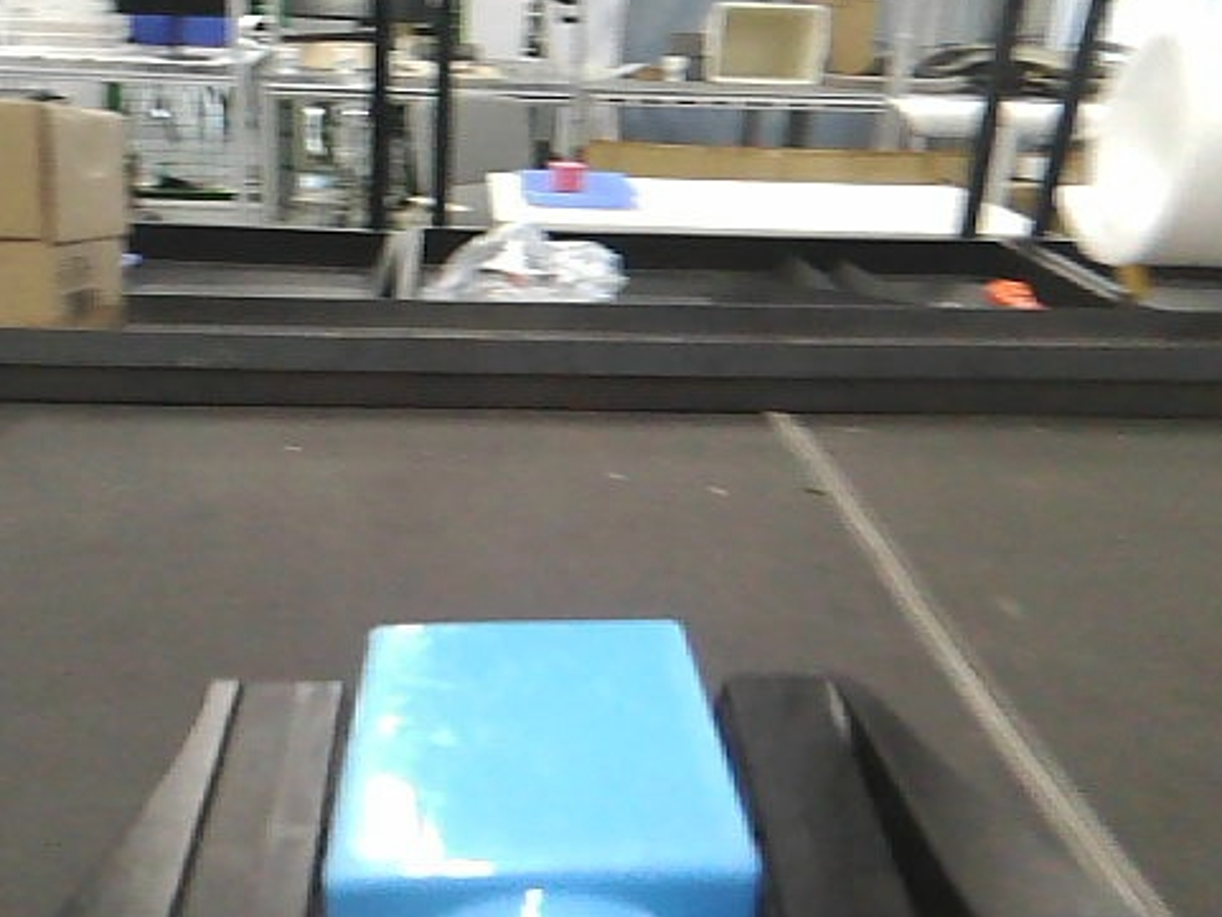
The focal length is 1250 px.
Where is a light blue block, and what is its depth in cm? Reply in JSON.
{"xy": [534, 753], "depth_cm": 9.5}
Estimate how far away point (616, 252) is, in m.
2.057
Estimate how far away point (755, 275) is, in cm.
210.9
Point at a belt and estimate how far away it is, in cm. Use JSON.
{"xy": [24, 577], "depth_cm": 89.4}
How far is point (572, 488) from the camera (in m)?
1.081
